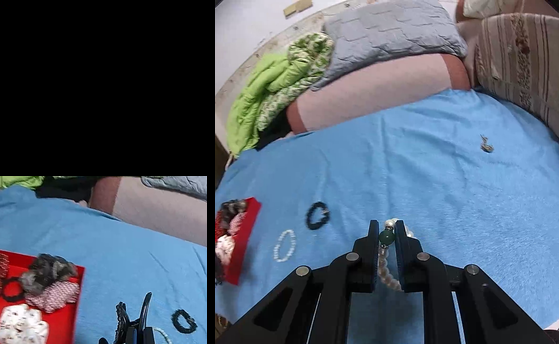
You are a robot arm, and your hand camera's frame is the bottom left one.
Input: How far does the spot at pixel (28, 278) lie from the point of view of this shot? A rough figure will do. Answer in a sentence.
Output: The spot at pixel (28, 278) lies at roughly 268 mm from the camera.
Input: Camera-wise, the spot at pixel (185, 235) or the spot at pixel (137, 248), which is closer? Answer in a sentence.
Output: Of the spot at pixel (137, 248) and the spot at pixel (185, 235), the one nearer the lens is the spot at pixel (137, 248).
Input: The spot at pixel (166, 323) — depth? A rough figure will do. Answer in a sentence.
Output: By my estimate, the spot at pixel (166, 323) is 311 mm from the camera.
